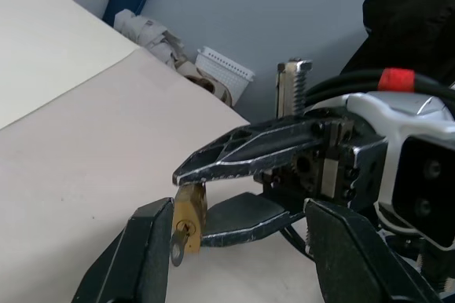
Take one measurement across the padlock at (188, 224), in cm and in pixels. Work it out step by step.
True size ≈ 2.6 cm
Opposite edges: (186, 250), (192, 183)
Size in pixels = sqrt((192 - 186)^2 + (250 - 183)^2) = 67 px
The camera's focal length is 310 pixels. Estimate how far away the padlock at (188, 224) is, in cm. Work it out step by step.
Depth = focal length * true size / size in pixels = 310 * 2.6 / 67 = 12.0 cm
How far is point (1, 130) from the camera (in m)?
0.251
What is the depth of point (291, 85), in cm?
14.9
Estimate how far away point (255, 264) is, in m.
0.329
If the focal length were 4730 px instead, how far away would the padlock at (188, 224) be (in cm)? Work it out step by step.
Depth = focal length * true size / size in pixels = 4730 * 2.6 / 67 = 183.6 cm
